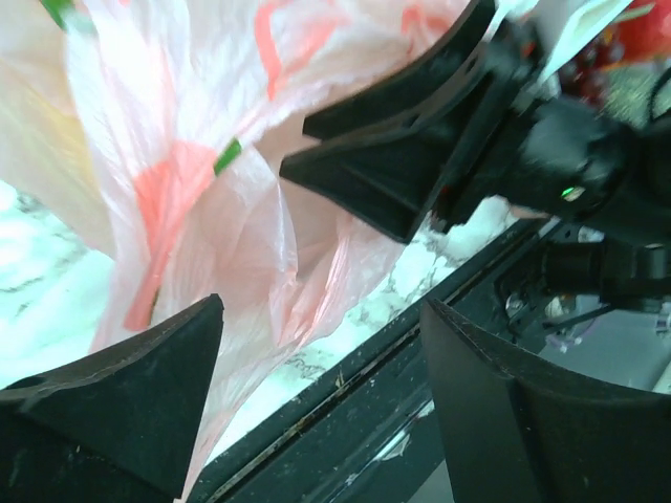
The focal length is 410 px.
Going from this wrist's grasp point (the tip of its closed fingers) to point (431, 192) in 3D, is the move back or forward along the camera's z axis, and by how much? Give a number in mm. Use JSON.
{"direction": "forward", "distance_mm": 47}

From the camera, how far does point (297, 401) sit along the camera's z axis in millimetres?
311

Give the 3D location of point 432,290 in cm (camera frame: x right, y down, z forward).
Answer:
(9.1, 3.3, 39.5)

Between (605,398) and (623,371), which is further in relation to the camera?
(623,371)

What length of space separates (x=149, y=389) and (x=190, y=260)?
119 millimetres

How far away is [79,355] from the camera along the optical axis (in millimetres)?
233

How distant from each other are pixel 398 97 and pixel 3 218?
0.730 ft

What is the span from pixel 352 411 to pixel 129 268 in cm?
22.7

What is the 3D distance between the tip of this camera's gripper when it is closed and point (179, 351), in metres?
0.054

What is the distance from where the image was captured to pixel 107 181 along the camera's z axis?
0.163 m

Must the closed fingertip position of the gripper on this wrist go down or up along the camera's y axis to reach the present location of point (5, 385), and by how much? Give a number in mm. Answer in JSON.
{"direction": "down", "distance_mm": 49}

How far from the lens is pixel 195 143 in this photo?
16.7 cm

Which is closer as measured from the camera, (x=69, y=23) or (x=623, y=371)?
(x=69, y=23)

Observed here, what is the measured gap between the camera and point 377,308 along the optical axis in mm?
356

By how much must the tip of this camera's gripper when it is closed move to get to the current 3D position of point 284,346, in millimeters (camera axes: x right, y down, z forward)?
(-22, 28, 65)

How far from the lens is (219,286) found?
215mm

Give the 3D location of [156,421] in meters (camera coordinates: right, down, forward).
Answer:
(-0.043, 0.039, 0.096)

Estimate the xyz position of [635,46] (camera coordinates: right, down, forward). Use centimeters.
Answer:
(28.7, -20.2, 39.2)

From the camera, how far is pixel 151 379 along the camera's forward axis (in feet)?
0.305

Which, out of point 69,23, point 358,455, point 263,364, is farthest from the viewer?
point 358,455

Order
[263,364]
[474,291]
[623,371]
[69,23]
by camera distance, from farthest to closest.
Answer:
1. [623,371]
2. [474,291]
3. [263,364]
4. [69,23]

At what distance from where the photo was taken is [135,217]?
0.170m

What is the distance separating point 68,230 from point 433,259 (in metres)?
0.295

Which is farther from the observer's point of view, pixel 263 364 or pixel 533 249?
pixel 533 249

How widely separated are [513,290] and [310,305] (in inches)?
12.06

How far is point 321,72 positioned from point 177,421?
16.1 cm

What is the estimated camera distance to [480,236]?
17.10 inches
